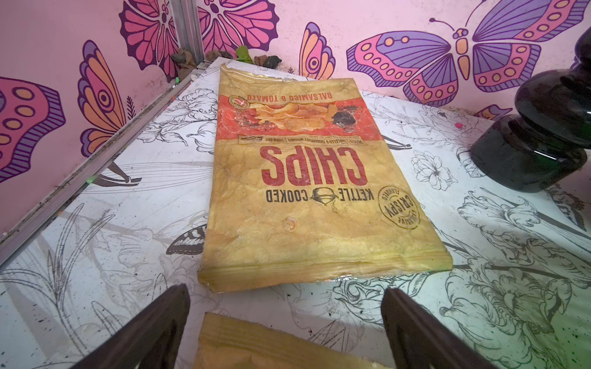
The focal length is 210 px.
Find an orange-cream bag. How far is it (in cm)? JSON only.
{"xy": [317, 213], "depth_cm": 18.2}
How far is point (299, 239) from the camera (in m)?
0.166
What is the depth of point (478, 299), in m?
0.173
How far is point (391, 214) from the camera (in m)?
0.195
